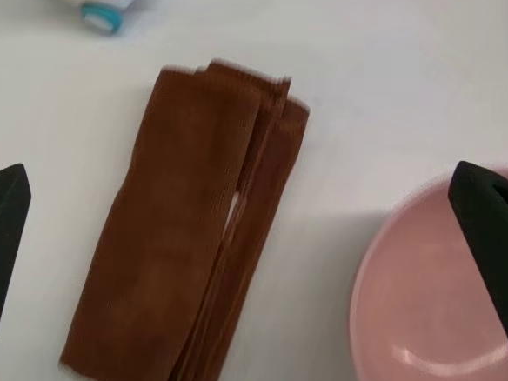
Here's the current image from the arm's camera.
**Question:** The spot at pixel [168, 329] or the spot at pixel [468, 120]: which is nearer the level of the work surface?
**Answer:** The spot at pixel [468, 120]

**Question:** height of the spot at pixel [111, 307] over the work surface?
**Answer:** 0.034 metres

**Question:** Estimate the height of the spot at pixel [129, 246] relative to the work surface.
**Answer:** 0.033 metres

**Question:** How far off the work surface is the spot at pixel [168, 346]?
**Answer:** 0.038 metres

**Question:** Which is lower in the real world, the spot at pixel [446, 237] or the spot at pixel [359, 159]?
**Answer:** The spot at pixel [359, 159]

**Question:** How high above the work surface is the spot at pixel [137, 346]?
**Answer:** 0.038 metres

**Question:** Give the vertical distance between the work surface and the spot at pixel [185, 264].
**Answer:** 0.035 metres

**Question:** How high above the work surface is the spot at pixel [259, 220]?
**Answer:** 0.024 metres

